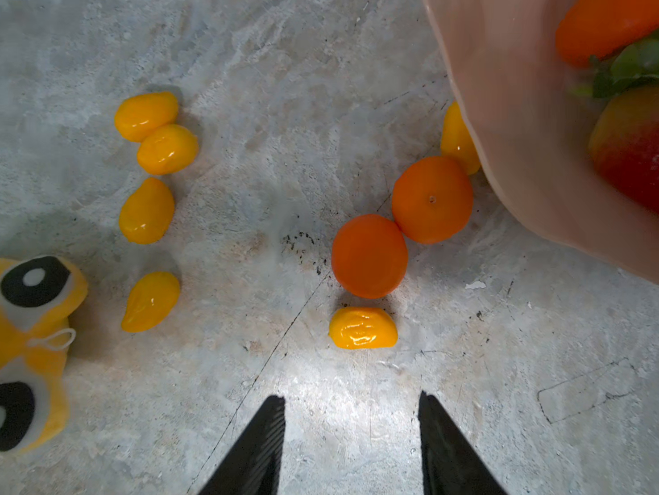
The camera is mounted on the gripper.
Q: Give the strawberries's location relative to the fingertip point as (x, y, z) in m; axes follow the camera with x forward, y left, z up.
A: 0.032, -0.130, 0.085
